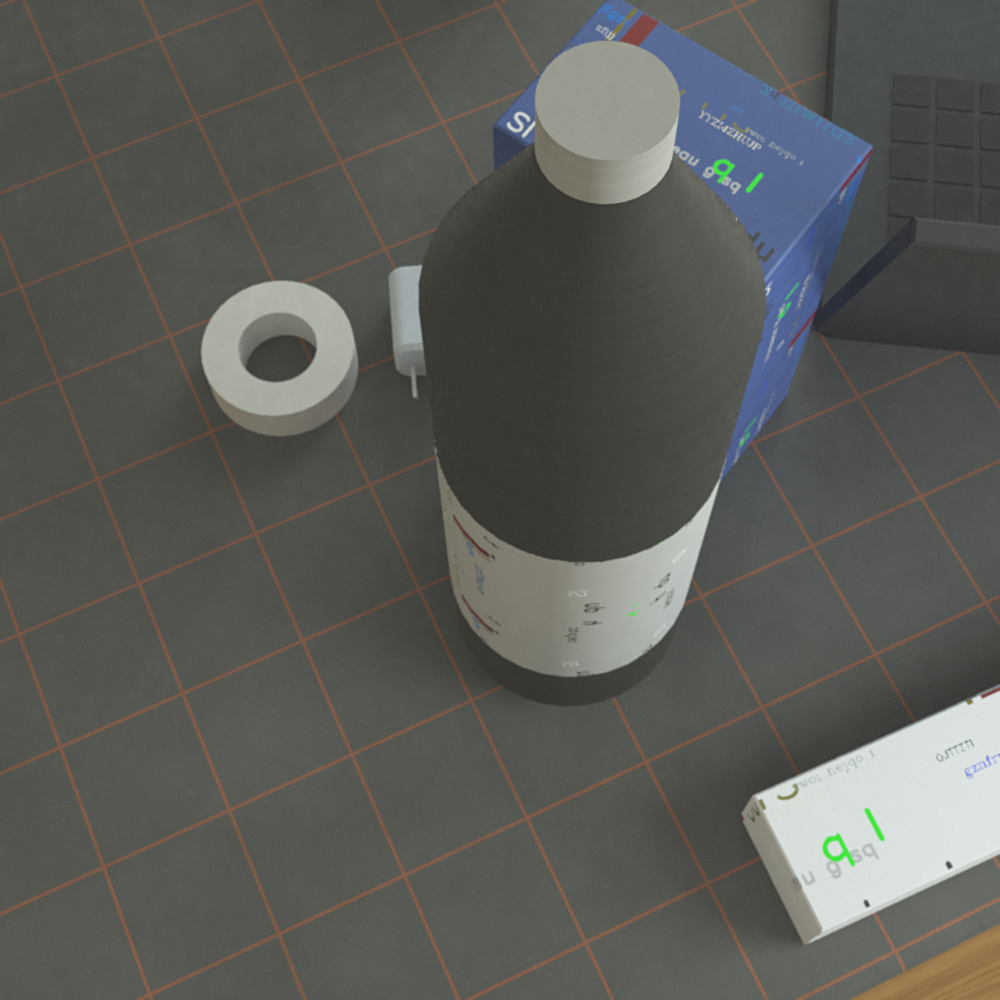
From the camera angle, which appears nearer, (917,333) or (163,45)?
(917,333)

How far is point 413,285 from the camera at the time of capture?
0.64 m

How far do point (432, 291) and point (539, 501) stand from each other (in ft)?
0.21

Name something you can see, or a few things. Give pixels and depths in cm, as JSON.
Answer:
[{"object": "bottle", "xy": [585, 380], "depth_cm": 36.9}]

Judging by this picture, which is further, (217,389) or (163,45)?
(163,45)

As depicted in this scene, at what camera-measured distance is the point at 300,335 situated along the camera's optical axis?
2.155ft

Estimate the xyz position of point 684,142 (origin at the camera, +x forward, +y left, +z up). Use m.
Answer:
(0.488, -0.057, 0.111)

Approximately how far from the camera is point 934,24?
0.70 m

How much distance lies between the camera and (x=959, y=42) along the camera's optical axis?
698 millimetres

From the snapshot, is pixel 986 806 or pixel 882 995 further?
pixel 882 995

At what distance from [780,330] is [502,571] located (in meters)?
0.14

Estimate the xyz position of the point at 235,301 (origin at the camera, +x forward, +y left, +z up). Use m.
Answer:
(0.644, 0.108, 0.081)

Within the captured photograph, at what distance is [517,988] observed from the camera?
55.7cm

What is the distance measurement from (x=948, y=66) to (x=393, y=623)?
347mm

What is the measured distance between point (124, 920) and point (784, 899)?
0.777 feet

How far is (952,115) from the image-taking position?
2.238ft

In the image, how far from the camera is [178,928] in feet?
1.86

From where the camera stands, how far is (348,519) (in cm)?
62.7
